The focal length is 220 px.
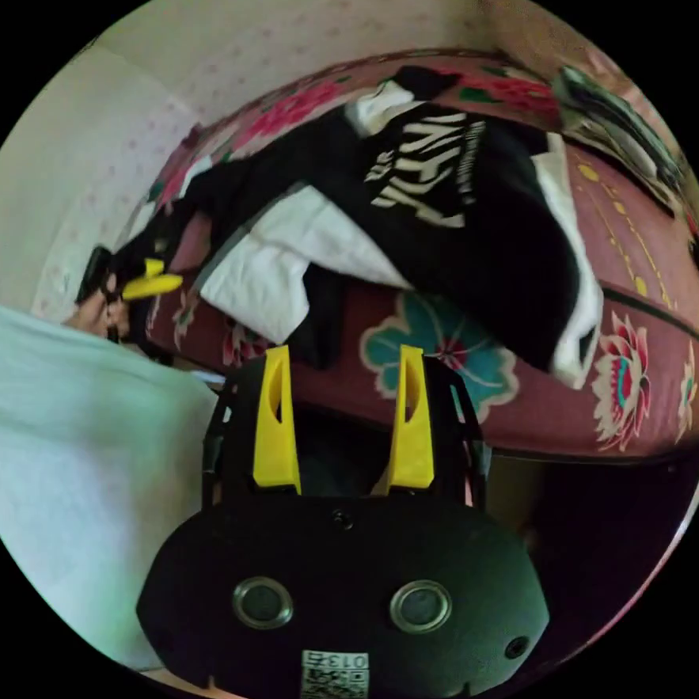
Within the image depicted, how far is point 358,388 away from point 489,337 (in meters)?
0.18

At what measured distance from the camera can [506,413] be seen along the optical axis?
231mm

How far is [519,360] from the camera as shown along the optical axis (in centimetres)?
23.2

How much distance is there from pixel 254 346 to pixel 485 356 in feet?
1.18

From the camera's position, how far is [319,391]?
32.3 centimetres

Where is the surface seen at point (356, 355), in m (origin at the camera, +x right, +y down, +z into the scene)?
(0.010, 0.009, 0.307)

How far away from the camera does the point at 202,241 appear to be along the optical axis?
0.49m

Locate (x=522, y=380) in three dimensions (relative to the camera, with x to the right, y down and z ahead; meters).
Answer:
(0.216, 0.038, 0.229)

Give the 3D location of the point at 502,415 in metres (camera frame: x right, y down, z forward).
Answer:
(0.190, 0.080, 0.232)

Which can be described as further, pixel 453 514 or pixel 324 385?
pixel 324 385

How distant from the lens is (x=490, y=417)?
23.7cm

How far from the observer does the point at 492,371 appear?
0.798ft

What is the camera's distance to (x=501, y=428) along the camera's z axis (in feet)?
0.76

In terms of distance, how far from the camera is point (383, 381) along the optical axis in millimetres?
289

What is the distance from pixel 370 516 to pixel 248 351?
0.38 m

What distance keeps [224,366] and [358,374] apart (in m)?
0.28

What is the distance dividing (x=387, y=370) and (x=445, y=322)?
0.10 m

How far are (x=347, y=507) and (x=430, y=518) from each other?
0.02 m

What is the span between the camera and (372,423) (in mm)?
293

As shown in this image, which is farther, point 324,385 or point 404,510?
point 324,385
